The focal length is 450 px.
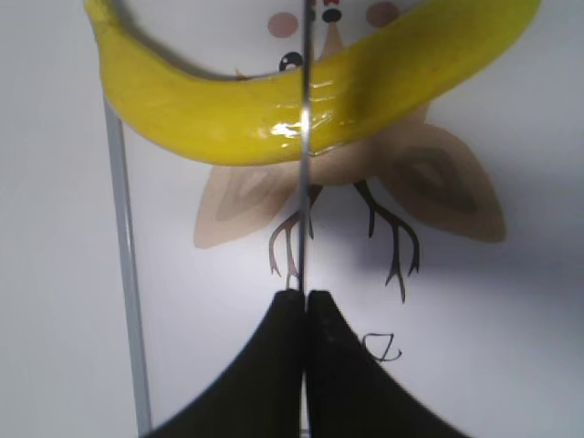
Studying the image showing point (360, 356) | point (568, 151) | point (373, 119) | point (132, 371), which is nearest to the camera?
point (360, 356)

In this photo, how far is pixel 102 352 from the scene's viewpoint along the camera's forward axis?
0.24 m

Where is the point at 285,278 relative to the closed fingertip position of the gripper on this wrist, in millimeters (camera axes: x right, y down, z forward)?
(-7, 3, 93)

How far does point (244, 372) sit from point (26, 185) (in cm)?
20.5

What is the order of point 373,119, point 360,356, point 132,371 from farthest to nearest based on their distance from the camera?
point 132,371, point 373,119, point 360,356

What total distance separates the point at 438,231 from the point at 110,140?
159 mm

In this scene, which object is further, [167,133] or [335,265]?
[335,265]

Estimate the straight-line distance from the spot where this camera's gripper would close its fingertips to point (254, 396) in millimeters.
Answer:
50

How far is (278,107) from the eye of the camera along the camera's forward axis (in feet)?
0.55

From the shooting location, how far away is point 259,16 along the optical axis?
7.82 inches

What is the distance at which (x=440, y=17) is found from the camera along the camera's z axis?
0.16 metres

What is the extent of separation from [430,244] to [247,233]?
84 mm

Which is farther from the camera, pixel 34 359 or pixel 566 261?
pixel 34 359

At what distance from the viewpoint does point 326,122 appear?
166mm

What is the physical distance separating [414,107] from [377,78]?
18 mm

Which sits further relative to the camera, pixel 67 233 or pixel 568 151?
pixel 67 233

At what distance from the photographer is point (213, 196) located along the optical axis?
0.698 ft

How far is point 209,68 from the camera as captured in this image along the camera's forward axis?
0.672 ft

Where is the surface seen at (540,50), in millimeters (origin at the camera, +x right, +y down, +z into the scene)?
(101, -63, 185)

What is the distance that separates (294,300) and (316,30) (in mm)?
132

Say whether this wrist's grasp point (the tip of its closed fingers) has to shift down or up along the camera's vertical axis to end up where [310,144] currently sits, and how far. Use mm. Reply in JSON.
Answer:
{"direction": "up", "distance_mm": 56}

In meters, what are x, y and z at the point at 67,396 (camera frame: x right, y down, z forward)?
(-0.124, 0.105, 0.247)

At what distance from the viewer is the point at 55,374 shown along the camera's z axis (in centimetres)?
24.6

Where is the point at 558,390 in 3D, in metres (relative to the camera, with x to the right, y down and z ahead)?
(0.118, 0.083, 0.202)

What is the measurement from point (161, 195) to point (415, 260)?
12.3 cm

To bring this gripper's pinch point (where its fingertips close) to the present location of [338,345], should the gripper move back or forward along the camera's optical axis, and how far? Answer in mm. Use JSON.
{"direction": "back", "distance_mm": 32}

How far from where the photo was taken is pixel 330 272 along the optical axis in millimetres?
210
